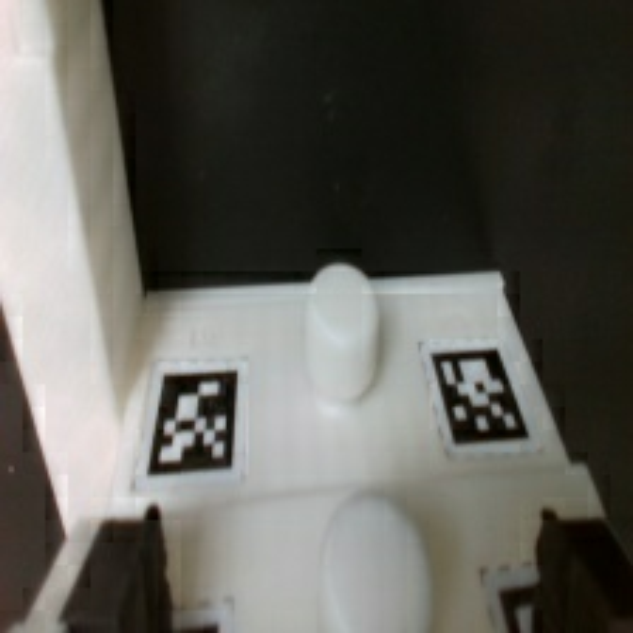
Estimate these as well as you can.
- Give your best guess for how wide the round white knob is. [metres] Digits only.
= 0.018
